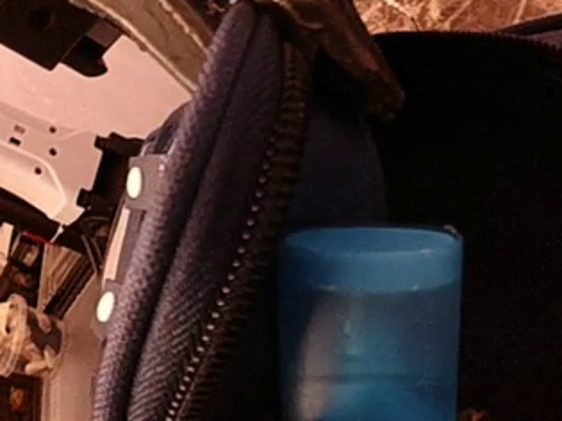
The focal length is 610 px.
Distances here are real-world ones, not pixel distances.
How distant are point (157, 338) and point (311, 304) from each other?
0.85 inches

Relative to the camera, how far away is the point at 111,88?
0.654 m

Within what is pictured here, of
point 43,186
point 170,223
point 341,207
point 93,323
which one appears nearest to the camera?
point 170,223

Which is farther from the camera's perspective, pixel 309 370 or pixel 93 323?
pixel 93 323

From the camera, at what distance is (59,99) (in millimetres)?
650

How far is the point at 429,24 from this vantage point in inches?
17.19

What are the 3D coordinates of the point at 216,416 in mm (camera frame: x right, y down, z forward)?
(-10, 30, 85)

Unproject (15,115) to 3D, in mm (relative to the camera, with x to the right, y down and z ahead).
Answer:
(-203, -66, 431)

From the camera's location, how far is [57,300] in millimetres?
936

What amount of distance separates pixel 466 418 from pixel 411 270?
0.024 metres

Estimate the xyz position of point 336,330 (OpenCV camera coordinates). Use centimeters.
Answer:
(0.7, 1.7, 8.4)

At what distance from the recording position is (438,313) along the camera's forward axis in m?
0.084

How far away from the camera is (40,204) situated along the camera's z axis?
443 millimetres

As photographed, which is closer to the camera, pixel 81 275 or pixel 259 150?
pixel 259 150

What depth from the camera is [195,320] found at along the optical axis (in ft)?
0.255

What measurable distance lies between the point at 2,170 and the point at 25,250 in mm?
883

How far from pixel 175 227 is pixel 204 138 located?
0.012 meters

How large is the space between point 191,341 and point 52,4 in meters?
0.100

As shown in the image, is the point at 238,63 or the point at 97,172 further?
the point at 97,172

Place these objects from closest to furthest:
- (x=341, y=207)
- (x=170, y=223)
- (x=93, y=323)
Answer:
(x=170, y=223) → (x=341, y=207) → (x=93, y=323)

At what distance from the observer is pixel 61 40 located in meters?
0.146

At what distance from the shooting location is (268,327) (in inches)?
3.50

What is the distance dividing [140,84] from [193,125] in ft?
2.004
